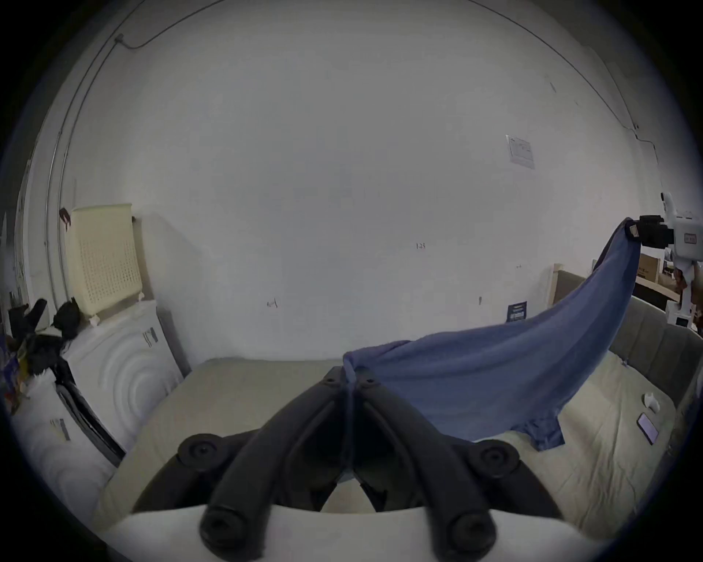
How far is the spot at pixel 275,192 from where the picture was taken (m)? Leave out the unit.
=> 0.726
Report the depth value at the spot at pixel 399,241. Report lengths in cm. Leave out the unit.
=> 80.6
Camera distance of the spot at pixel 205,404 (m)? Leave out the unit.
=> 0.544
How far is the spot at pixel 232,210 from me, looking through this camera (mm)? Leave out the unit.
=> 729
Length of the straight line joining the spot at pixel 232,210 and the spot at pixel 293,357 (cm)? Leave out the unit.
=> 69.9
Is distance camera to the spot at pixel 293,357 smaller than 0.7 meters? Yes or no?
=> No
